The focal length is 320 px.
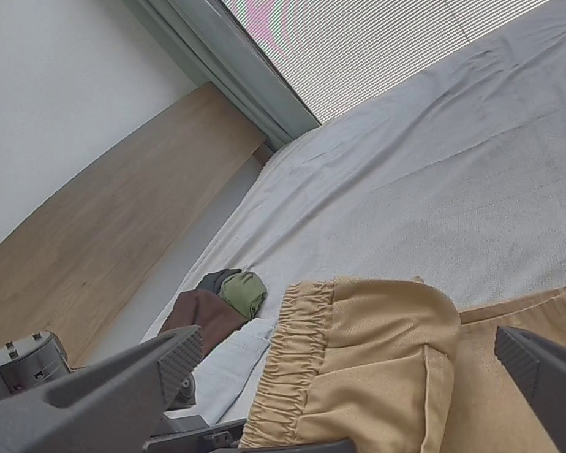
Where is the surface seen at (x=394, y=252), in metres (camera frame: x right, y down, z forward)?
(0.154, 0.039, 0.430)

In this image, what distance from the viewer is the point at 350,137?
925mm

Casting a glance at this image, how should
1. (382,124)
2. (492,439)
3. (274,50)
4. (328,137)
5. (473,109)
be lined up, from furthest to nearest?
(274,50) > (328,137) > (382,124) > (473,109) > (492,439)

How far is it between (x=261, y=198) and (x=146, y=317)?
1.773 feet

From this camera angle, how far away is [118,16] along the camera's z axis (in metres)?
1.226

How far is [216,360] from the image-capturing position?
50.8 cm

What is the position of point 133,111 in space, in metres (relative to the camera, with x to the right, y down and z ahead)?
(-0.623, -0.438, 1.206)

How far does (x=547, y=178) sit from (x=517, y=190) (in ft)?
0.133

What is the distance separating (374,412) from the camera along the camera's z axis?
14.5 centimetres

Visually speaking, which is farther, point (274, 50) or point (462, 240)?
point (274, 50)

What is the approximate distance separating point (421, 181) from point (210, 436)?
465 millimetres

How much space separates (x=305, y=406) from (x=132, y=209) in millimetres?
1056

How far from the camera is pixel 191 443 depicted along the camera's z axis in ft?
0.515

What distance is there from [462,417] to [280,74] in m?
1.399

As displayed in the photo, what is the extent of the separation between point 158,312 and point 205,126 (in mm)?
765

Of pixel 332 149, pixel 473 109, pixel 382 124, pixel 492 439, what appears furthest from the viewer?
pixel 332 149

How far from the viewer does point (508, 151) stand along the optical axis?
0.373 m

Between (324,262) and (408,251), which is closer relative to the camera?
(408,251)

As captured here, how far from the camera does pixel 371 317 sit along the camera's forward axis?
17.5 cm

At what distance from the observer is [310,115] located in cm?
134.4

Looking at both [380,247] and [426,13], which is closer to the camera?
[380,247]

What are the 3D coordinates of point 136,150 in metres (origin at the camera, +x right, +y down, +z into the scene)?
(-0.544, -0.260, 1.122)

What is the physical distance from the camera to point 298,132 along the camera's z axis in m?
1.404
